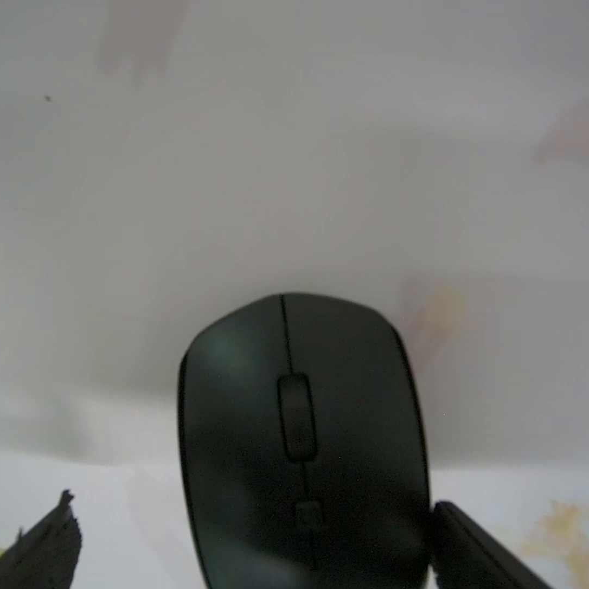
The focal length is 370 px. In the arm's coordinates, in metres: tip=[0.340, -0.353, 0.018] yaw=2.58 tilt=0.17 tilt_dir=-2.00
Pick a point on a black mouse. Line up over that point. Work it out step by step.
Black mouse: pixel (353, 552)
Going straight down, the gripper lands at: (254, 523)
Offset right in the picture ≈ 0.021 m
Offset up in the picture ≈ 0.007 m, ignoring height (the point only appears below the landing spot because of the viewpoint)
Picture right, in the arm's axes = (cos(yaw), sin(yaw)) = (cos(2.58), sin(2.58)) = (-0.846, 0.533)
Picture up, in the arm's axes = (-sin(yaw), cos(yaw)) = (-0.533, -0.846)
Move = offset right · picture right + offset up · picture up = 0.021 · (-0.846, 0.533) + 0.007 · (-0.533, -0.846) = (-0.021, 0.005) m
New position = tip + move = (0.340, -0.353) + (-0.021, 0.005) = (0.319, -0.348) m
Length of the move = √((-0.021)² + 0.005²) = 0.022 m
Lined up already (within 0.02 m)? 0.022 ≥ 0.02, so no
